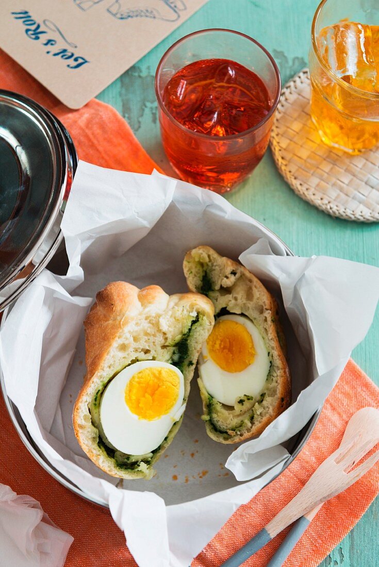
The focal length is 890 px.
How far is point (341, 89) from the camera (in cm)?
54.3
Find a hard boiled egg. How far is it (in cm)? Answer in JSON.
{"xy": [142, 406], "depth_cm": 51.1}
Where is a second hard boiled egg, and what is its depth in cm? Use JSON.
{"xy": [233, 359], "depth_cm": 52.4}
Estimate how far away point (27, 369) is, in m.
0.504
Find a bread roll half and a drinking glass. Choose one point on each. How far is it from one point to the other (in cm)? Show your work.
Bread roll half: at (266, 321), depth ≈ 52.3 cm
Drinking glass: at (206, 148), depth ≈ 53.0 cm
Difference across the image ≈ 10.9 cm
Depth difference = 53.0 − 52.3 = 0.7 cm
Straight-line distance = √(difference across the image² + depth difference²) = √(10.9² + 0.7²) = 10.9 cm
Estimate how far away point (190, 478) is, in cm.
53.5
